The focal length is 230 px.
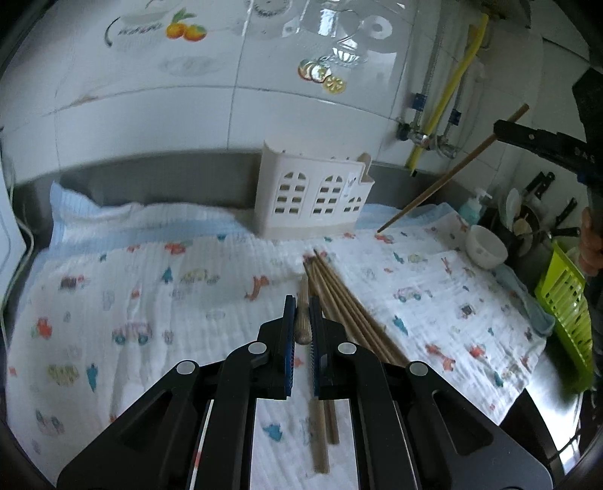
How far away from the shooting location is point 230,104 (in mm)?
307

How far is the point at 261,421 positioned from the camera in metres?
0.16

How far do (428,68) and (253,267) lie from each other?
53.0cm

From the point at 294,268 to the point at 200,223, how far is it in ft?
0.55

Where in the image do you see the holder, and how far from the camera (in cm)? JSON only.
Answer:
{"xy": [313, 196], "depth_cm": 33.9}

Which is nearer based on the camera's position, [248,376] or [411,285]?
[248,376]

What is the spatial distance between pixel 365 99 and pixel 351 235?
27.5 centimetres

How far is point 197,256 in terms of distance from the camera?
301mm

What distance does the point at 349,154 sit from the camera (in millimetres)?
459

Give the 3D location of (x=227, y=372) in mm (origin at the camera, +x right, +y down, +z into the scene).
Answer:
(-25, 42, 65)

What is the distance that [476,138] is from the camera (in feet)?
1.63

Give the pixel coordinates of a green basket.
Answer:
(565, 298)

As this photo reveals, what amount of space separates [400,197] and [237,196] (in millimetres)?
415

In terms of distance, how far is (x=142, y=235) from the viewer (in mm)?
300

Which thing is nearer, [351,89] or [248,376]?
[248,376]

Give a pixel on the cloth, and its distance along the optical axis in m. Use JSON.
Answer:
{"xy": [150, 294], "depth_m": 0.231}

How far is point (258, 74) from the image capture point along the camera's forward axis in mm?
290

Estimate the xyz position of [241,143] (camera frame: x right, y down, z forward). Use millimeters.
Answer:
(-106, -170, 358)

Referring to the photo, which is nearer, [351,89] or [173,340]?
[173,340]

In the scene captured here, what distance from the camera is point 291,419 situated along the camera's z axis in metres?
0.17
